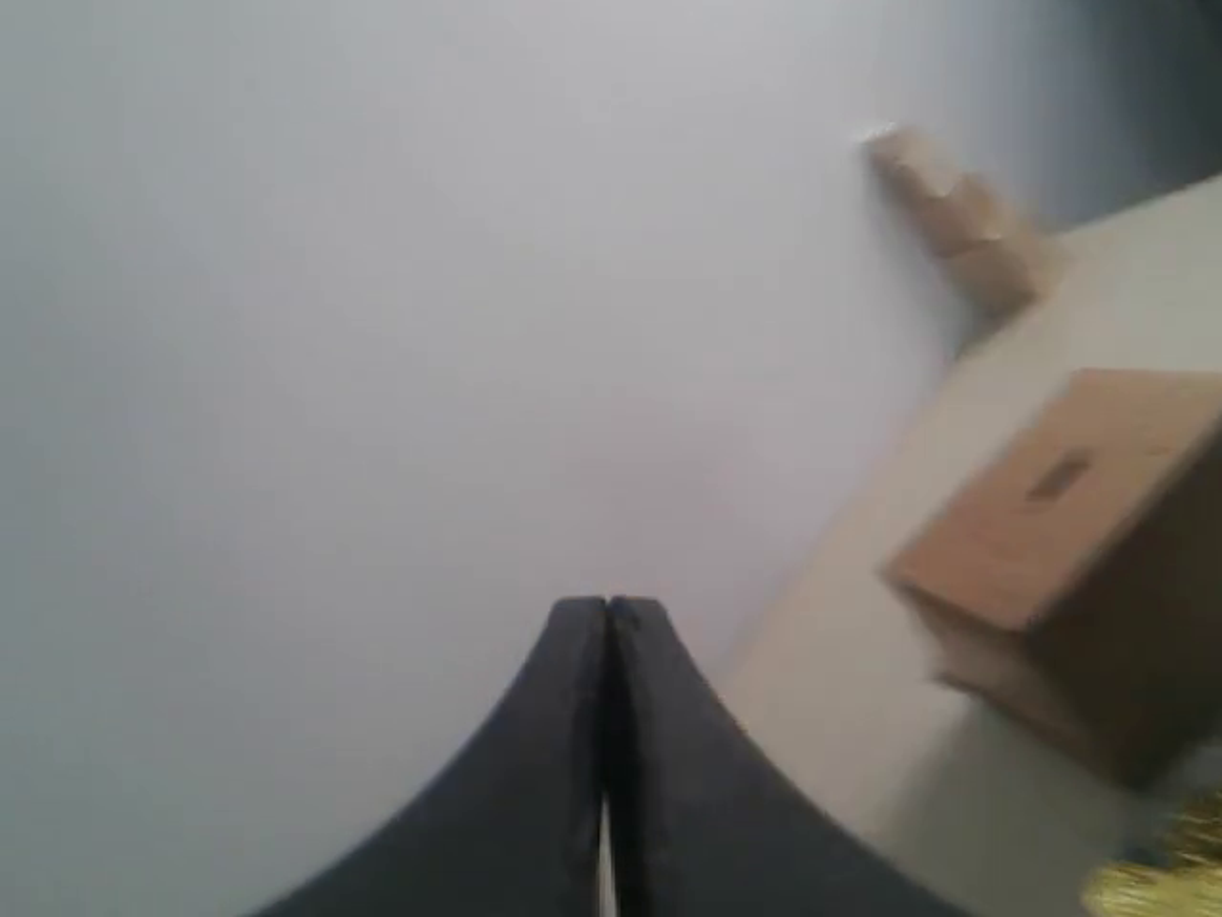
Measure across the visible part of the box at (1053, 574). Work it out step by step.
Physical span ≈ 19.7 cm
Edge pixels: (1053, 400), (1053, 742)
Apparent span = 742 - 400 = 342 px
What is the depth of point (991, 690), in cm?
54.2
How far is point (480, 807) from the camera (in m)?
0.071
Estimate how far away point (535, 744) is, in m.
0.081
